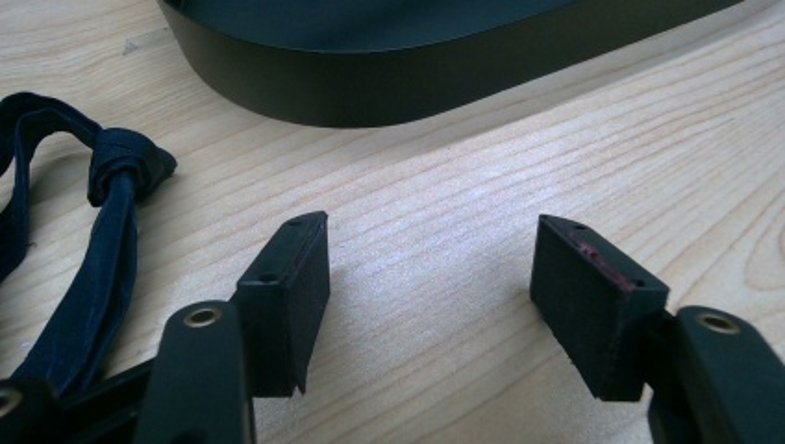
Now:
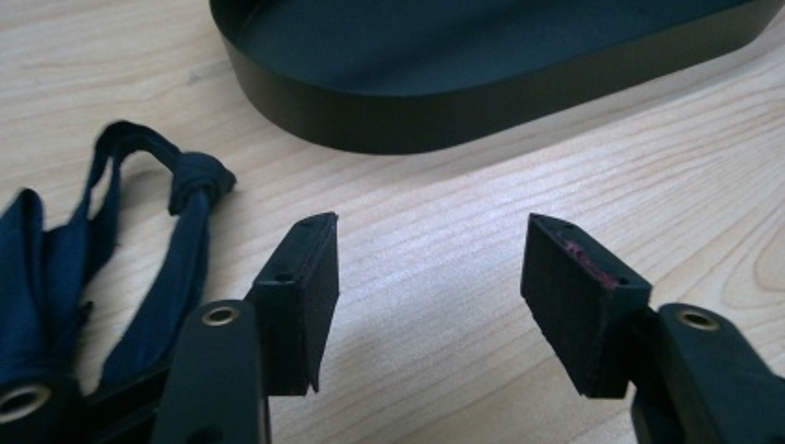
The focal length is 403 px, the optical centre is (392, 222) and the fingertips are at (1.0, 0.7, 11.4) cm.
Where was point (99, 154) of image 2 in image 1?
[5, 137]
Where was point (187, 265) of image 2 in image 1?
[109, 265]
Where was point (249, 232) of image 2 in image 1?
[192, 222]
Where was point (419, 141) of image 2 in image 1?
[393, 110]
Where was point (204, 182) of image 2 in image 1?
[127, 163]
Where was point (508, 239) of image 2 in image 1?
[497, 220]
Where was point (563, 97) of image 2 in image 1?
[556, 56]
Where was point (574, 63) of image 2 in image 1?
[569, 14]
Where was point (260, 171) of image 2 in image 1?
[206, 151]
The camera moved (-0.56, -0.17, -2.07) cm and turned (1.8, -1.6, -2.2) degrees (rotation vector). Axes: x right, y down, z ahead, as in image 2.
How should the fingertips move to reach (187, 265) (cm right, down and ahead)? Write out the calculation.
Same point in image 1: (109, 265)
Lens distortion: small
Corrected for the turn = (109, 265) rotated by (-1.8, 1.6, 2.2) degrees = (123, 266)
Disparity in x = 123 - 187 = -64 px
Pixels from centre = 123 - 392 = -269 px
Depth = (focal length * move right - pixels from centre * move ahead) / disparity = (403 * (-0.56) - (-269) * (-2.07)) / (-64) = (-225.68 - 556.83) / (-64) = -782.51 / (-64) = 12.2 cm
Right of the camera = (x - centre x) * depth / focal length = (187 - 392) * 12.2 / 403 = -6.2 cm
Down from the camera = (y - centre y) * depth / focal length = (265 - 222) * 12.2 / 403 = 1.3 cm
Offset = (right, down, depth) - fingertips = (-6.2, 1.3, 12.2) - (1.0, 0.7, 11.4) = (-7.2, 0.6, 0.8) cm
Between the fingers? no
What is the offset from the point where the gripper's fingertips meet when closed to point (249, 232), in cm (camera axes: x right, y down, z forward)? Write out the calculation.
Same point in image 1: (192, 222)
Lens distortion: small
Corrected for the turn = (192, 222) rotated by (-1.8, 1.6, 2.2) degrees = (206, 227)
Disparity in x = 206 - 249 = -43 px
Pixels from centre = 206 - 392 = -186 px
Depth = (focal length * move right - pixels from centre * move ahead) / disparity = (403 * (-0.56) - (-186) * (-2.07)) / (-43) = (-225.68 - 385.02) / (-43) = -610.7 / (-43) = 14.2 cm
Right of the camera = (x - centre x) * depth / focal length = (249 - 392) * 14.2 / 403 = -5.0 cm
Down from the camera = (y - centre y) * depth / focal length = (232 - 222) * 14.2 / 403 = 0.4 cm
Offset = (right, down, depth) - fingertips = (-5.0, 0.4, 14.2) - (1.0, 0.7, 11.4) = (-6.0, -0.3, 2.8) cm
Between the fingers? no
